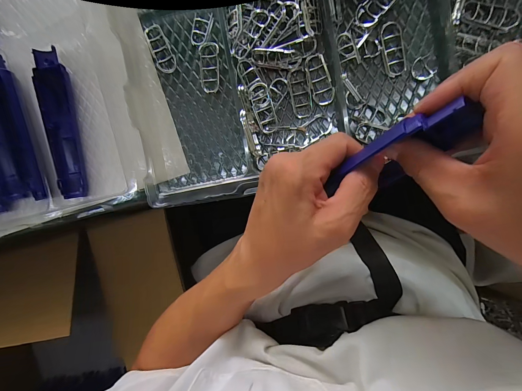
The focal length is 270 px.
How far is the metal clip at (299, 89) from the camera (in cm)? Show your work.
Edge pixels: (295, 69), (305, 118)
Actual span ≈ 5.3 cm
Apparent span = √((305 − 295)² + (118 − 69)²) = 50 px
Depth = focal length × actual span ÷ apparent span = 270 × 5.3 ÷ 50 = 28.6 cm
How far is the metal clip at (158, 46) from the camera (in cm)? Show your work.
Edge pixels: (151, 25), (171, 73)
Actual span ≈ 5.8 cm
Apparent span = √((171 − 151)² + (73 − 25)²) = 52 px
Depth = focal length × actual span ÷ apparent span = 270 × 5.8 ÷ 52 = 30.1 cm
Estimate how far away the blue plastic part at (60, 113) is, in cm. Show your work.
Edge pixels: (44, 51), (79, 197)
Actual span ≈ 17.8 cm
Apparent span = √((79 − 44)² + (197 − 51)²) = 150 px
Depth = focal length × actual span ÷ apparent span = 270 × 17.8 ÷ 150 = 32.0 cm
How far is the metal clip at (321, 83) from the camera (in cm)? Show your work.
Edge pixels: (311, 55), (327, 105)
Actual span ≈ 5.5 cm
Apparent span = √((327 − 311)² + (105 − 55)²) = 52 px
Depth = focal length × actual span ÷ apparent span = 270 × 5.5 ÷ 52 = 28.6 cm
